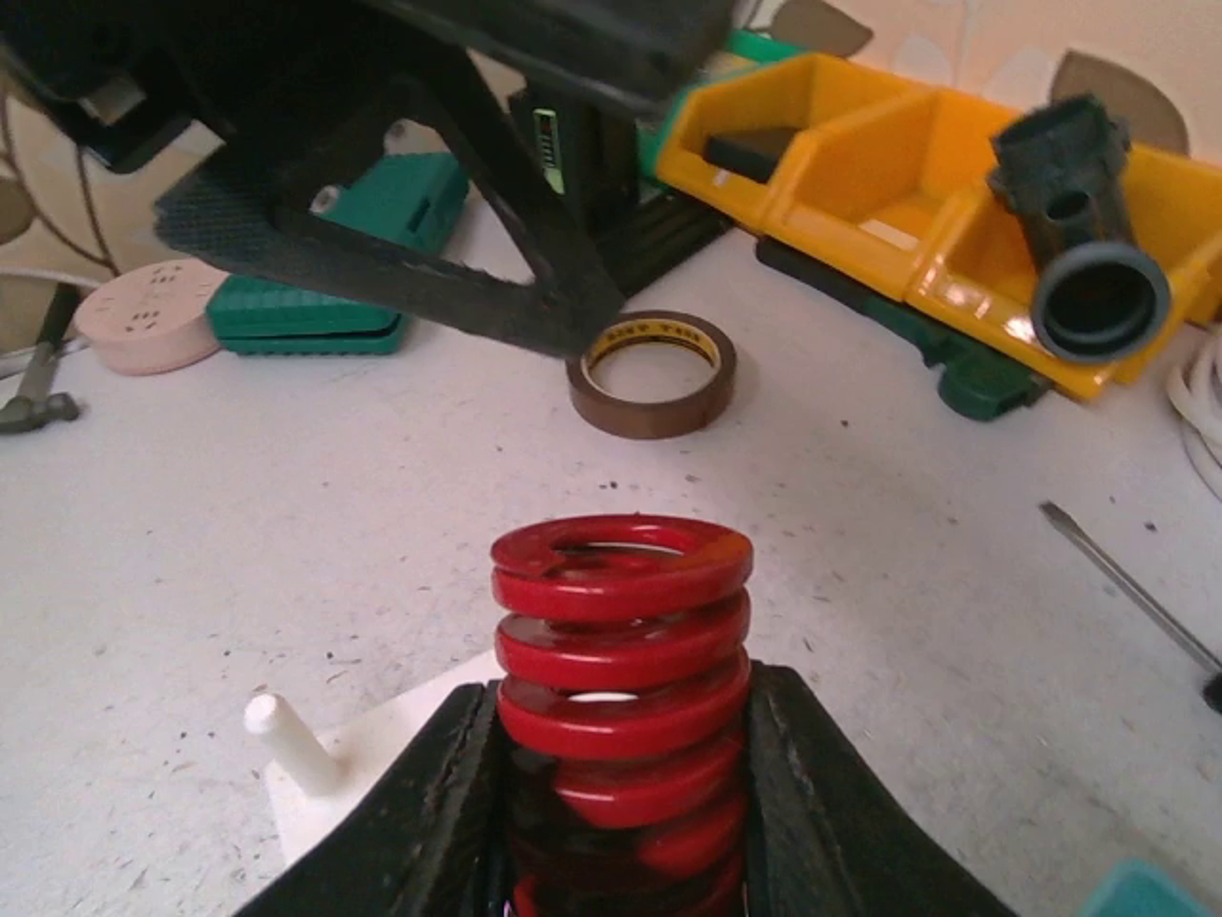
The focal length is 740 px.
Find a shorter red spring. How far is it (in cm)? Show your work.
Pixel: (631, 606)
Edge pixels: (501, 716), (741, 716)
Size in the image = 741 − 501 = 240 px
Actual size ≈ 2.8 cm
Depth = focal length × actual size ÷ size in the image = 740 × 2.8 ÷ 240 = 8.6 cm
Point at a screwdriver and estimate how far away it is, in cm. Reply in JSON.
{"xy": [1054, 514], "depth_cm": 35.3}
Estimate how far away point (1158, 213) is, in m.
0.450
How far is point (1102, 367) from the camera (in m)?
0.372
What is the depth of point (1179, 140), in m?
0.446
